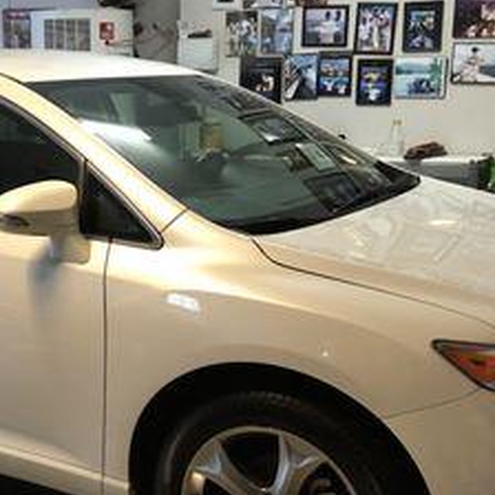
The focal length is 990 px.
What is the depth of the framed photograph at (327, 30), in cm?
618.4
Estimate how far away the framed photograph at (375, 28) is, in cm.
603.5
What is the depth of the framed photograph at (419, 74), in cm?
599.6
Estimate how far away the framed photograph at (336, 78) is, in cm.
624.6
